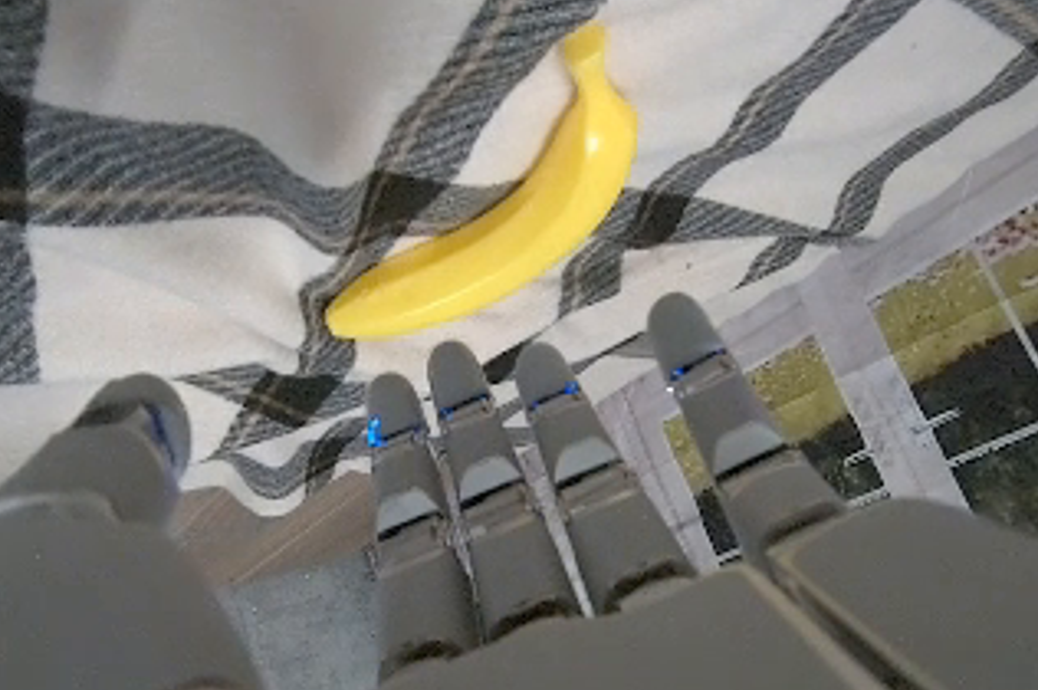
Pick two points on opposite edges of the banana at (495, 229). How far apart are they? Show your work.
Real size ≈ 13.4 cm
Opposite edges: (403, 334), (619, 91)
Apparent size = √((619 - 403)² + (334 - 91)²) = 325 px
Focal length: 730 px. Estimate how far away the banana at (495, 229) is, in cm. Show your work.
Distance = focal length · real size / apparent size = 730 · 13.4 / 325 = 30.1 cm
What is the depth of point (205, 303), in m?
0.30
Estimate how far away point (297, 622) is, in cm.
96.9
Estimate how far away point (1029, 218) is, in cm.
48.8
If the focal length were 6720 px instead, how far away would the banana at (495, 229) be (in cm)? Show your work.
Distance = focal length · real size / apparent size = 6720 · 13.4 / 325 = 277.1 cm
